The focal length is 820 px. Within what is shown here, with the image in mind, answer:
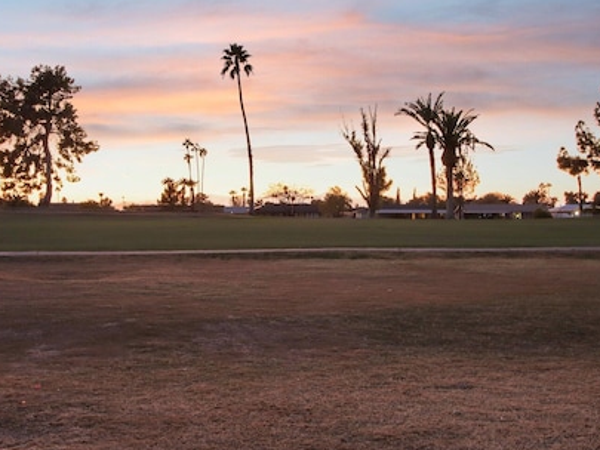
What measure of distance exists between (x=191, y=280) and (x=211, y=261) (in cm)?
535

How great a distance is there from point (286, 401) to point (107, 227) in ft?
131

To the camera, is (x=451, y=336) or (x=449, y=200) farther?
(x=449, y=200)

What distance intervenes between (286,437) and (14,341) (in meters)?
6.95

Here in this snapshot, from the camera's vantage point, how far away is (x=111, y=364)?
11.1 metres

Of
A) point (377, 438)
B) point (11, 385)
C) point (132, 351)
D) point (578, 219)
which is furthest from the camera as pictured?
point (578, 219)

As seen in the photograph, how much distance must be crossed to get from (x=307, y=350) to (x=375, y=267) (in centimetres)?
1211

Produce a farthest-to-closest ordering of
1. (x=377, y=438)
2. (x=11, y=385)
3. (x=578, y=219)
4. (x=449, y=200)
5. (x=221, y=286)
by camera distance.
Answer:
(x=449, y=200), (x=578, y=219), (x=221, y=286), (x=11, y=385), (x=377, y=438)

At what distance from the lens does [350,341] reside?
13297 mm

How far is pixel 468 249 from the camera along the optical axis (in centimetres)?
2934

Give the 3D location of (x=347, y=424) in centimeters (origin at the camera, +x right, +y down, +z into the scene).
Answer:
(45, 192, 803)

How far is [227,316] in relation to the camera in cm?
1514

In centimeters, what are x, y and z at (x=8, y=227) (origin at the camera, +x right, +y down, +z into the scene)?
(-1645, 13, 4583)

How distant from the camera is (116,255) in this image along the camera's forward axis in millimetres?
26396

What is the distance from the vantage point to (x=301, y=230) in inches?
1709

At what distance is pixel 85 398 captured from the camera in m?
9.09

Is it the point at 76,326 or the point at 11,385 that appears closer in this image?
the point at 11,385

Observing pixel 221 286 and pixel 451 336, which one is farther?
pixel 221 286

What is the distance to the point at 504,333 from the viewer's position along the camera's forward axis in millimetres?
14204

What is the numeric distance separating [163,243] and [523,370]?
22.1 metres

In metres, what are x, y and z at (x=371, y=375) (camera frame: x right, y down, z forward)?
(0.91, 1.93, 10.68)

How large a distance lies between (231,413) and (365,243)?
2350 centimetres

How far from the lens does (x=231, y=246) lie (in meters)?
31.0
